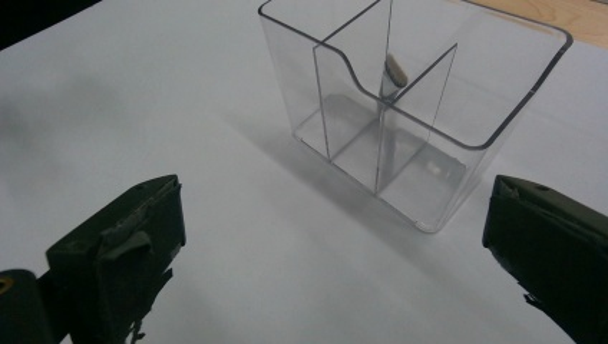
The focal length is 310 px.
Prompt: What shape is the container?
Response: It is boxy with rounded corners and an open top.

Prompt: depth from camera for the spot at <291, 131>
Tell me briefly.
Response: Approximately 24.1 cm.

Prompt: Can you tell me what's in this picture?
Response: A clear plastic divided container with a small tan-tipped item in it stands on a pale table, between two dark gripper fingers.

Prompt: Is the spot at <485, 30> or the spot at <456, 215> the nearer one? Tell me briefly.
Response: The nearer one is the spot at <485, 30>.

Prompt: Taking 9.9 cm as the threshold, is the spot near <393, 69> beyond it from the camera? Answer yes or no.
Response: yes

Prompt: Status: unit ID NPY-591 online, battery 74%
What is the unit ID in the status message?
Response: NPY-591

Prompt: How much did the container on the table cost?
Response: Can't tell from the photo.

